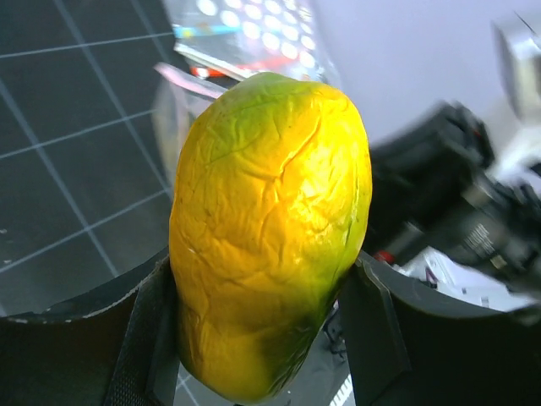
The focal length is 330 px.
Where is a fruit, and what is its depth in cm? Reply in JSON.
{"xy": [273, 188], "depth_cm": 8.2}
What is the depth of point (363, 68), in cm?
71.3
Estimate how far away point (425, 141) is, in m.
0.18
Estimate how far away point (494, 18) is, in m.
0.54
